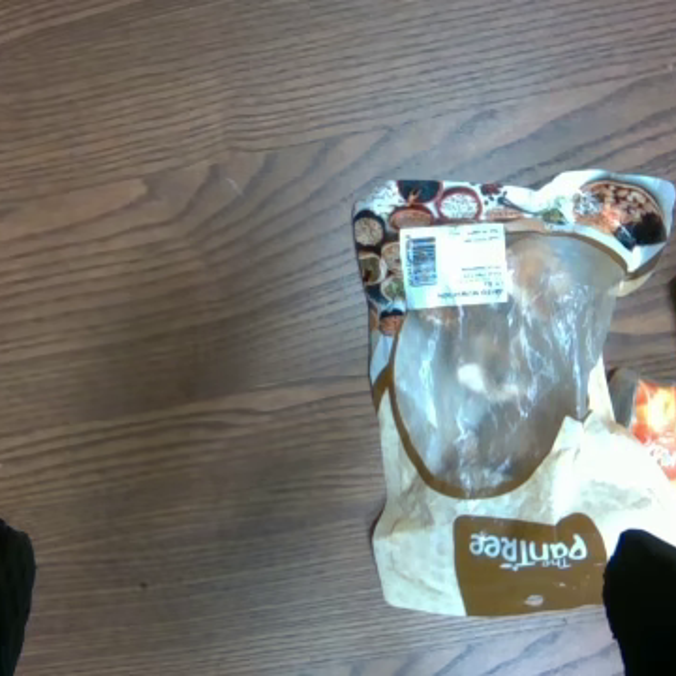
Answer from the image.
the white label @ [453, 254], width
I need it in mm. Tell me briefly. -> Best guess: 47 mm.
